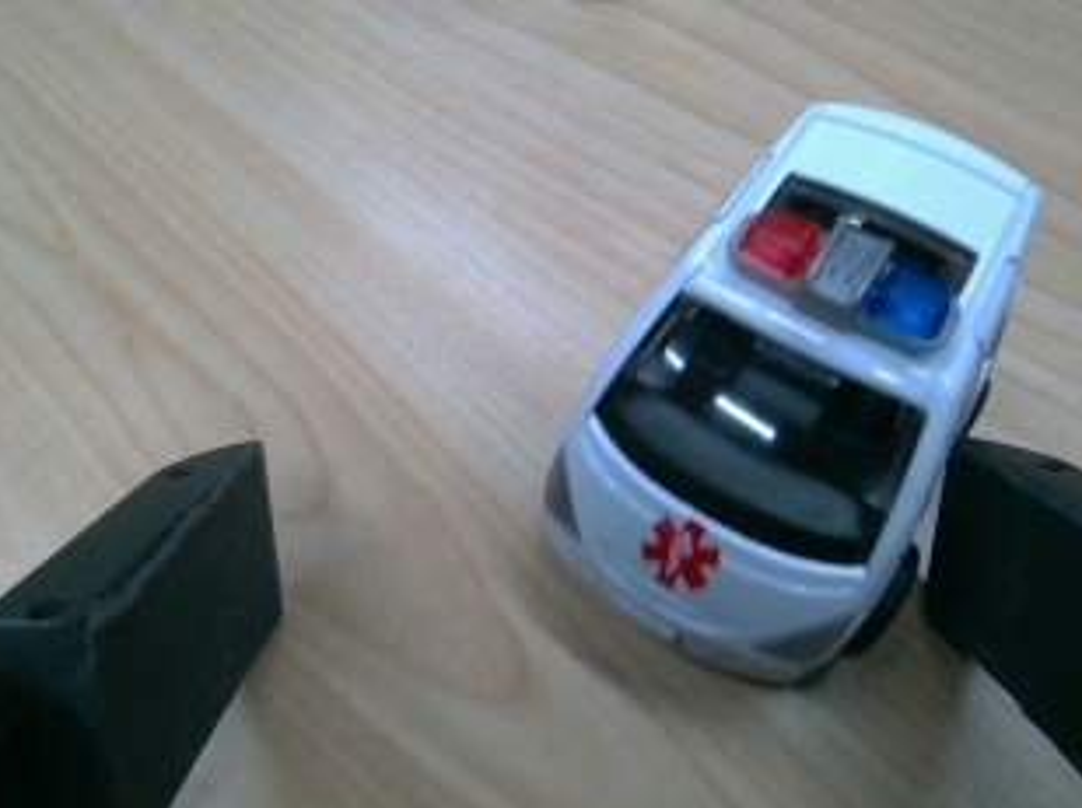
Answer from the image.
### From this photo, how wide is the small white toy ambulance in m? Answer in JSON.
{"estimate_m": 0.034}

### What is the real-world size of the small white toy ambulance at its longest in m? Answer in JSON.
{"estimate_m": 0.067}

